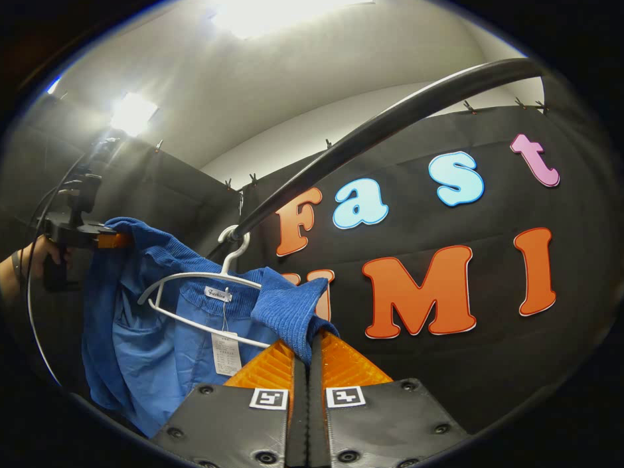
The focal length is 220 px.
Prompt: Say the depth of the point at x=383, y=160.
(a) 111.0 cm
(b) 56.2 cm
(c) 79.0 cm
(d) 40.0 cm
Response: c

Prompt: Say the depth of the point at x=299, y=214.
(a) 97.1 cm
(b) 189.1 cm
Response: a

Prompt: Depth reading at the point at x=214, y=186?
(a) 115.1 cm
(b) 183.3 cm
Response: a

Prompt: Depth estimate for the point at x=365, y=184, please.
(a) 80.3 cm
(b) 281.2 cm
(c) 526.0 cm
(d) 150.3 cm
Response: a

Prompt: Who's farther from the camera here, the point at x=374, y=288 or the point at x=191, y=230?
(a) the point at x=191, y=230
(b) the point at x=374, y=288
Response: a

